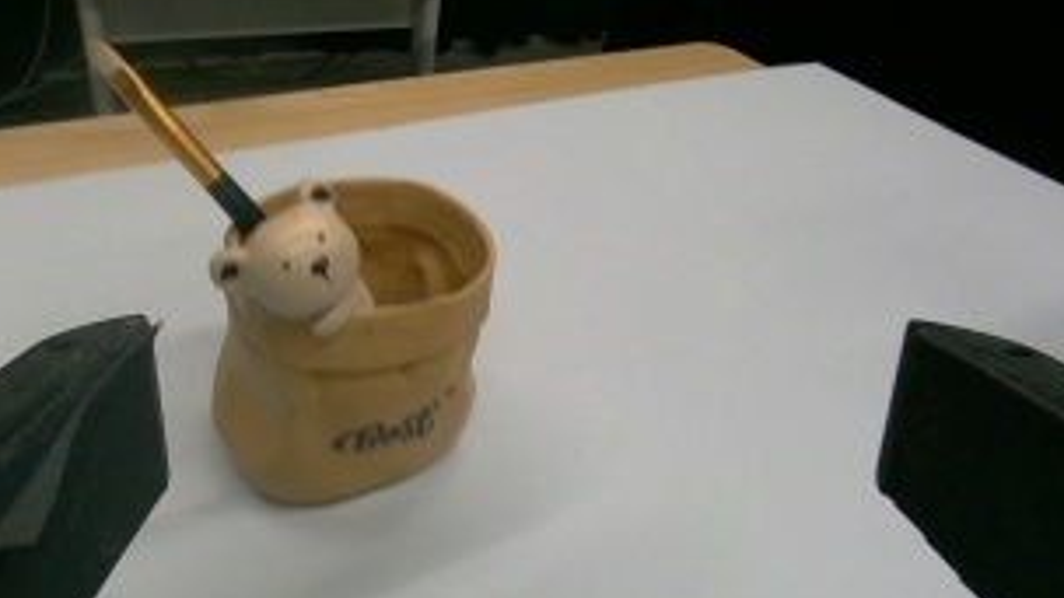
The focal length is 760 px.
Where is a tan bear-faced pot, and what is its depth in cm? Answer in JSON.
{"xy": [341, 403], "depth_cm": 20.7}
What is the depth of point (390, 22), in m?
1.83
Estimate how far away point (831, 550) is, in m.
0.25
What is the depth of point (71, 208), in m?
0.34
